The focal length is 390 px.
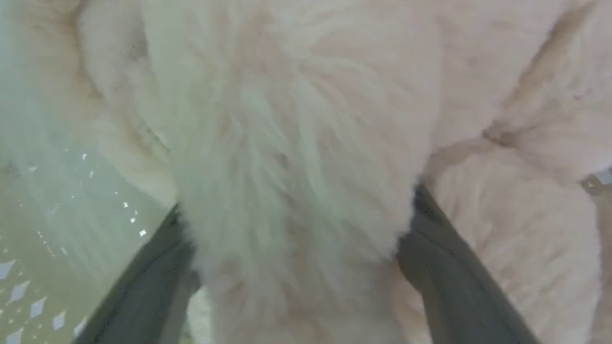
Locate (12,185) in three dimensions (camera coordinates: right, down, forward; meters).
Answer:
(-0.127, 0.006, 0.167)

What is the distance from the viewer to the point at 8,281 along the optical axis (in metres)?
0.16

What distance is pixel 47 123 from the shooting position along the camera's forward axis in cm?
16.2

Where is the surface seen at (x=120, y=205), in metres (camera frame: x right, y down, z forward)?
(-0.086, 0.016, 0.181)

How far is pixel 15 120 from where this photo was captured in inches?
6.27

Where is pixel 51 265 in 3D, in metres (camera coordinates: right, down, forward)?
(-0.118, 0.043, 0.180)

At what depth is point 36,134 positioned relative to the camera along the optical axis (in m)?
0.16

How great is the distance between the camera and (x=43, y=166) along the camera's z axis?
0.555 feet

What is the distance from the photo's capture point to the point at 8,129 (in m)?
0.16

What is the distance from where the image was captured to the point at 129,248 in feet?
0.62

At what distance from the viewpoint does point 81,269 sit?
0.19 metres

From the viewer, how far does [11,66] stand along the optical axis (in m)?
0.15
